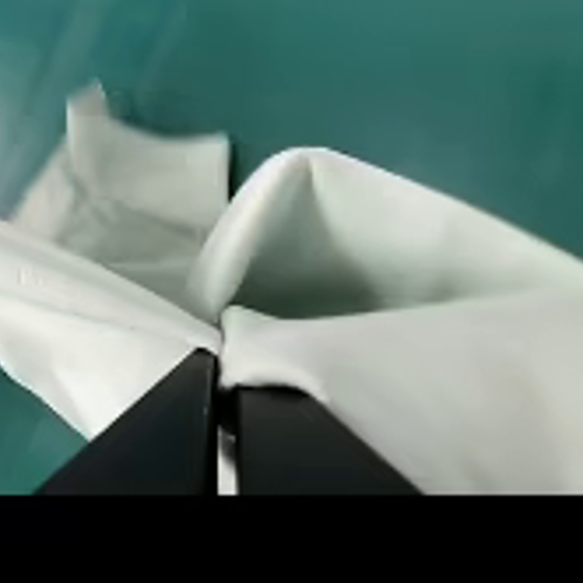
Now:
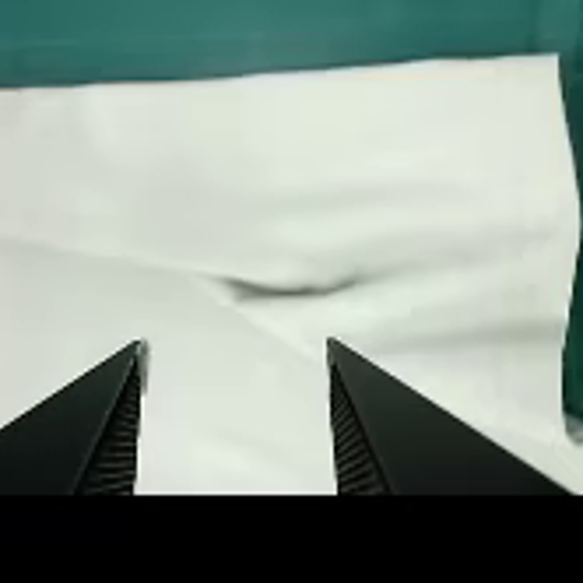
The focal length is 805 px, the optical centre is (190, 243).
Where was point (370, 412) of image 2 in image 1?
on the gripper
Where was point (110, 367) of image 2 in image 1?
on the gripper
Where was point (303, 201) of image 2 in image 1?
out of view
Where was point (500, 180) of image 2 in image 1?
out of view
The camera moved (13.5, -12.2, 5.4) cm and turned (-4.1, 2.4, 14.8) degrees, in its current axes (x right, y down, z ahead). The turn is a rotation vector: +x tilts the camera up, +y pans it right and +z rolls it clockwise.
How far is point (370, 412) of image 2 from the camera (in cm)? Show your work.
In image 1: it moves with the camera, so can't triangulate
Estimated depth: about 13.6 cm
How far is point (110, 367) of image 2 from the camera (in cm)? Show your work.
In image 1: it moves with the camera, so can't triangulate
Estimated depth: about 15.1 cm
